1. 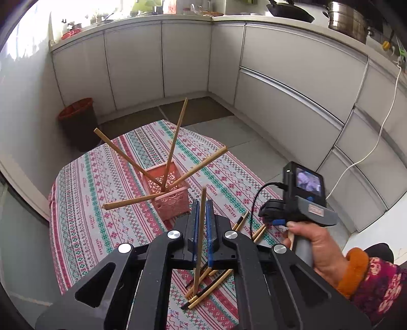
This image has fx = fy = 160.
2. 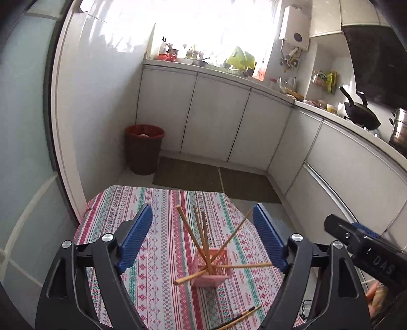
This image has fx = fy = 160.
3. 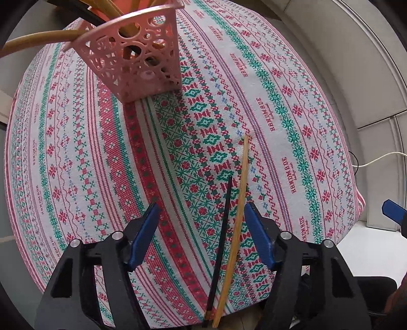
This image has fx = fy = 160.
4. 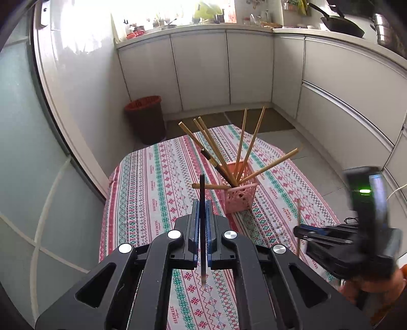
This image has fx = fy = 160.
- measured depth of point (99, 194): 423 millimeters
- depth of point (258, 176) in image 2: 1417 millimeters
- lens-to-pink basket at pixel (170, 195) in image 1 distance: 263 millimeters
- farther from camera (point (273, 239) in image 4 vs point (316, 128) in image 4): point (316, 128) in image 4
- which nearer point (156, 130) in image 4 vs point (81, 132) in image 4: point (81, 132) in image 4
